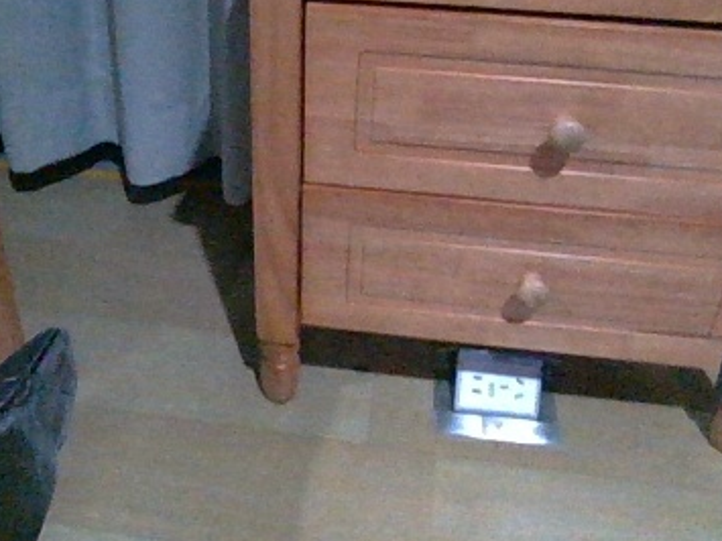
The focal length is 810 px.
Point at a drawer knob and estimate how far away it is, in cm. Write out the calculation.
Position in the image: (568, 137)
Edges: (539, 176), (577, 123)
Apparent span = sqrt((577 - 539)^2 + (176 - 123)^2) = 65 px
Actual span ≈ 4.5 cm
Depth = focal length * actual span / apparent span = 810 * 4.5 / 65 = 56.1 cm
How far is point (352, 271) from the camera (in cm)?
63.2
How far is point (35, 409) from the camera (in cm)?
8.9
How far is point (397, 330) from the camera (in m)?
0.657
